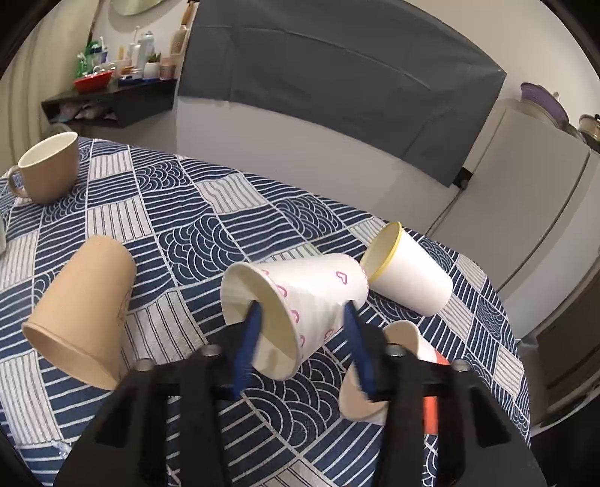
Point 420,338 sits 0.111 meters from the camera.
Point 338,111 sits 0.670 meters from the camera.
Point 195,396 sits 0.052 meters from the camera.
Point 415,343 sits 0.110 meters from the camera.
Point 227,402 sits 0.118 meters from the camera.
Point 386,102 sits 0.620 meters from the camera.
